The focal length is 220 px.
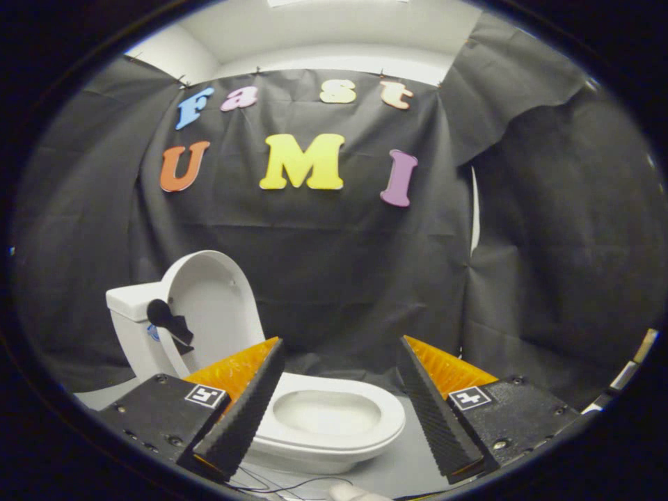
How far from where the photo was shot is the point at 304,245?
104.5cm

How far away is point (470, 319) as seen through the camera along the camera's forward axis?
882mm

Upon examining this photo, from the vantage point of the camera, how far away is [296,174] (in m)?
0.98

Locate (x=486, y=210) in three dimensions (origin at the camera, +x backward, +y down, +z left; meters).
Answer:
(-0.797, -0.205, -0.661)

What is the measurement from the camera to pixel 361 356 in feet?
3.59

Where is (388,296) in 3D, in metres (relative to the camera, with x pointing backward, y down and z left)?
(-1.097, 0.270, -0.276)

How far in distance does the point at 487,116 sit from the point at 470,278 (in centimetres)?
86.3

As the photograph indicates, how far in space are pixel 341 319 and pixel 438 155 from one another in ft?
3.58

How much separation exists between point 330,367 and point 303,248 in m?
0.77

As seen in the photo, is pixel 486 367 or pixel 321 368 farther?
pixel 321 368

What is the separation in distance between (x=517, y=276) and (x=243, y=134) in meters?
1.47

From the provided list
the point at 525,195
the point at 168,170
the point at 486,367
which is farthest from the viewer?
the point at 168,170

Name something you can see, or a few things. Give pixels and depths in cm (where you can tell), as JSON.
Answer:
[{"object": "thin black wire", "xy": [289, 488]}, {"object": "pale grey floor", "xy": [399, 466]}, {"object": "white wall", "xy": [326, 35]}, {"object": "big black cloth", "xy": [340, 278], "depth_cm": 107.4}]

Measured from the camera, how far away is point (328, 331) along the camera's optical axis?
3.607ft

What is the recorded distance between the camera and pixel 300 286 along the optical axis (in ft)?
3.50

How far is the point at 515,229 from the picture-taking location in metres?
0.61

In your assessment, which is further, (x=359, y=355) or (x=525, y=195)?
(x=359, y=355)

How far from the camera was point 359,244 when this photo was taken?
1058 millimetres
